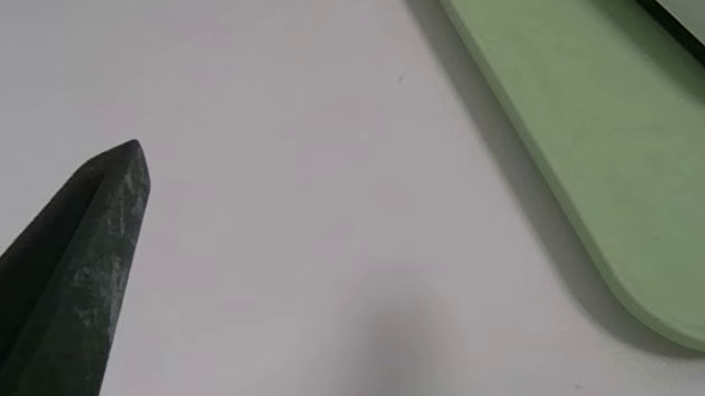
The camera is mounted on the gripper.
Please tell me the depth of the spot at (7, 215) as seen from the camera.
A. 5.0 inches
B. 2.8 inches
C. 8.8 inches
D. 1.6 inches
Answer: C.
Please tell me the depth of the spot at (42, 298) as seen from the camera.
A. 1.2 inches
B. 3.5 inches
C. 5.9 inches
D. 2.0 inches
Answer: B.
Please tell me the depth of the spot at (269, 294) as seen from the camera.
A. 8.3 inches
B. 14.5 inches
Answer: A.
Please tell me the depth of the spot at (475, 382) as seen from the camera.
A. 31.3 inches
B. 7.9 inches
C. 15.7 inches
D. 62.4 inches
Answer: B.
